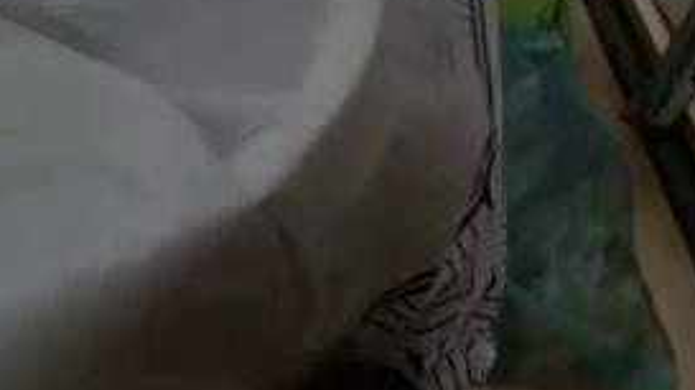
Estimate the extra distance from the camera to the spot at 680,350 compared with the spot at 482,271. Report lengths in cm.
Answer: Around 24.2 cm, I think.
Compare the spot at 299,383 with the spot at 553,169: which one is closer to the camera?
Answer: Closer: the spot at 299,383
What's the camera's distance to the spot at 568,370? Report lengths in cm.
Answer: It's roughly 34.3 cm from the lens.
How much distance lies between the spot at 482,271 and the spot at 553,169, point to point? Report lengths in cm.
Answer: It comes to 24.0 cm.
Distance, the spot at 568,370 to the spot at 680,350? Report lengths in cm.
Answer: My estimate is 4.8 cm.
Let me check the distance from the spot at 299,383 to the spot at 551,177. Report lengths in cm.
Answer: Around 25.8 cm, point to point.
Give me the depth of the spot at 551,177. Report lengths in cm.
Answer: Looks like 33.8 cm.
